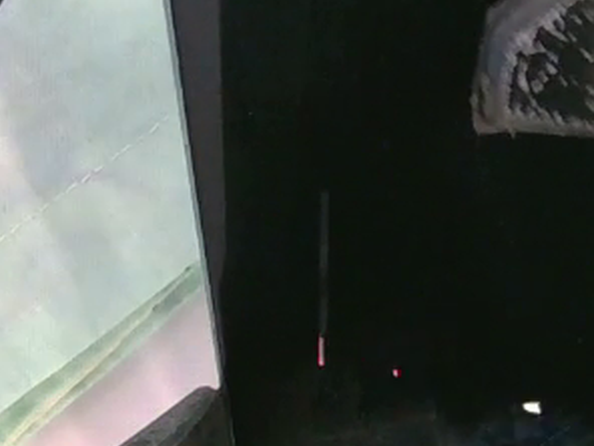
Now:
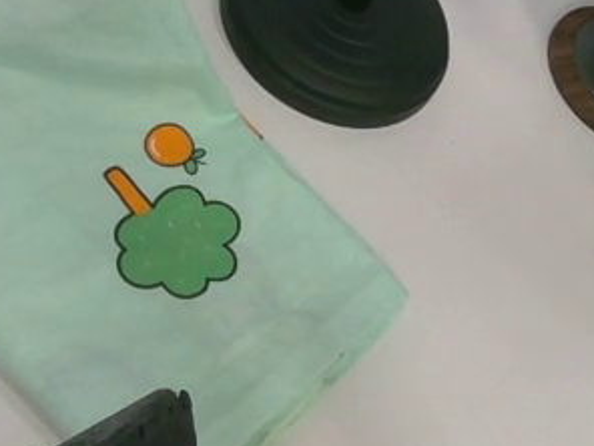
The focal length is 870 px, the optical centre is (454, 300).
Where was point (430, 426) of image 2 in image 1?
hidden
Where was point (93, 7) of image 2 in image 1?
out of view
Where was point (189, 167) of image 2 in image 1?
out of view
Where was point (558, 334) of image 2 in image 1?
hidden
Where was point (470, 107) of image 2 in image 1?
out of view
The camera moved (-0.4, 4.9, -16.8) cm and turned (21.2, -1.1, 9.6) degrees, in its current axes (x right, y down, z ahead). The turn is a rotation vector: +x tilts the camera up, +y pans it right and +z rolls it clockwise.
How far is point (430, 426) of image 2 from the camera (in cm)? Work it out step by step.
Same point in image 1: hidden, so can't triangulate
Depth ≈ 36.4 cm
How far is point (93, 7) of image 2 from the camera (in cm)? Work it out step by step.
Same point in image 1: out of view, so can't triangulate
Depth ≈ 31.9 cm
